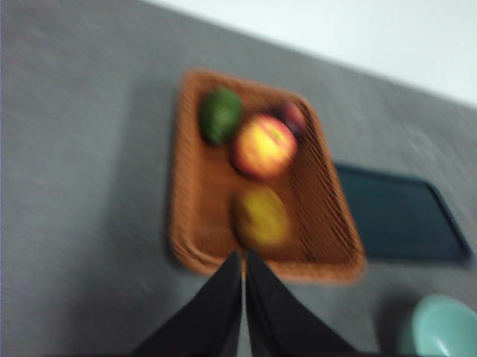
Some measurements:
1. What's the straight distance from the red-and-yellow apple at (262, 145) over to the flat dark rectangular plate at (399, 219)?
10.0 in.
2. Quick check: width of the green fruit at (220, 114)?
2.1 in.
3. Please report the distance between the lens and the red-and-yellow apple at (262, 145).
15.0 in.
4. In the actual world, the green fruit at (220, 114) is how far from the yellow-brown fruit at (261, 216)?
5.6 in.
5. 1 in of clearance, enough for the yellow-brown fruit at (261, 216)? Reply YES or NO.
NO.
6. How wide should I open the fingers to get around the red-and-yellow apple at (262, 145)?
2.8 in.
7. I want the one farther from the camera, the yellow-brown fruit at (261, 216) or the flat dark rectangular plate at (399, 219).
The flat dark rectangular plate.
